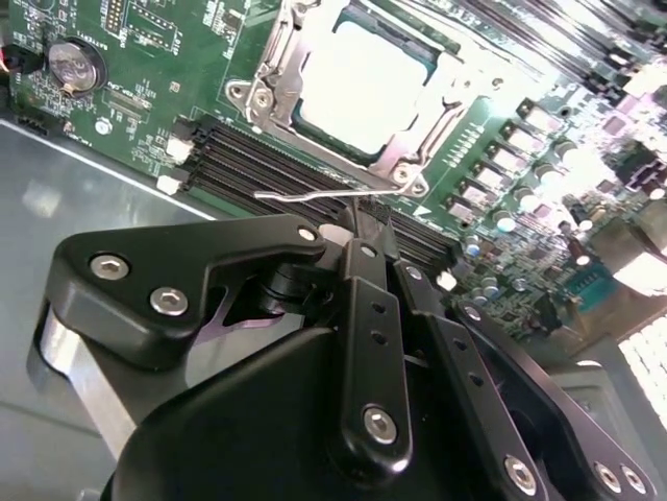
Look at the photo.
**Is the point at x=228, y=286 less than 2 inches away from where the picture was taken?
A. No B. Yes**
A. No

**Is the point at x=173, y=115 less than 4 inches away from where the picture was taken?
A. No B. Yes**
A. No

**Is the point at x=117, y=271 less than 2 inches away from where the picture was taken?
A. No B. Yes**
A. No

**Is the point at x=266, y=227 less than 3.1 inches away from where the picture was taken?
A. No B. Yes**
A. No

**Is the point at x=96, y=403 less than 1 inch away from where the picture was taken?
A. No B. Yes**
A. No

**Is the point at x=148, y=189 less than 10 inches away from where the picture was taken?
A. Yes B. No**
A. Yes

